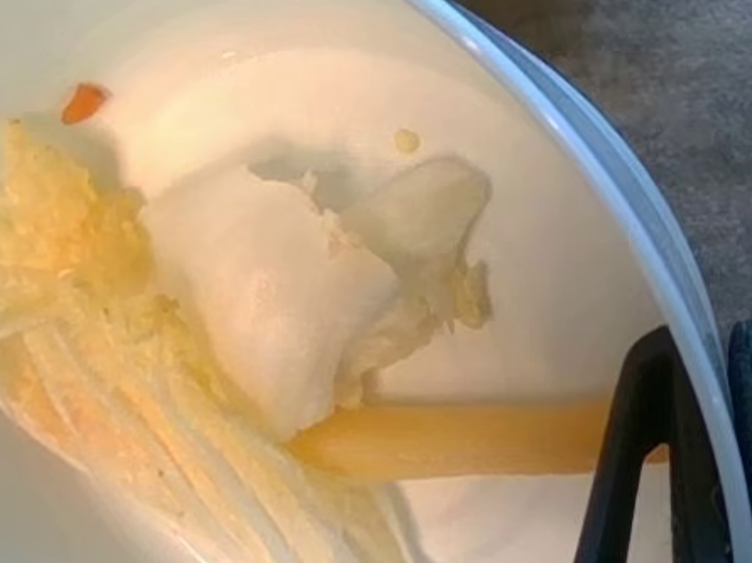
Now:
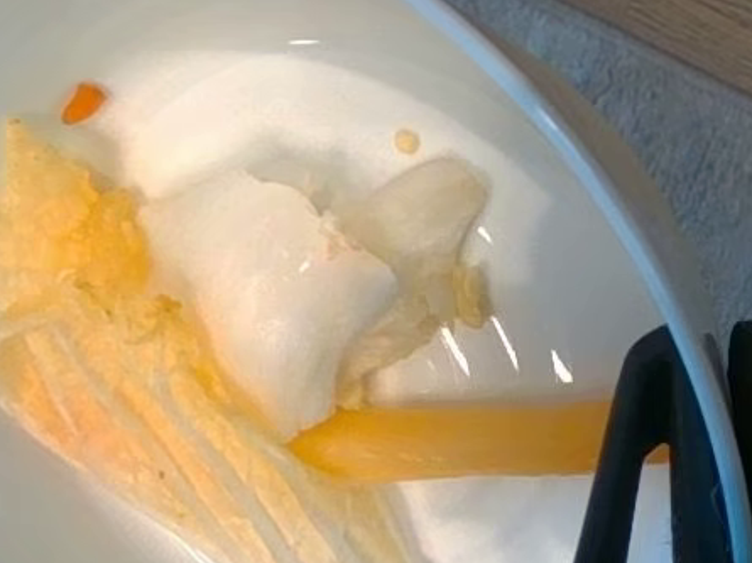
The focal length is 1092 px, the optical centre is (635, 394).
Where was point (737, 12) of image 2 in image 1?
out of view
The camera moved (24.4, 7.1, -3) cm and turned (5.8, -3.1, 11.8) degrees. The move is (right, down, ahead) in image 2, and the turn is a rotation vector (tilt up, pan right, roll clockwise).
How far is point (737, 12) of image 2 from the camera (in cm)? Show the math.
In image 1: out of view, so can't triangulate
Depth by eye ≈ 73.3 cm
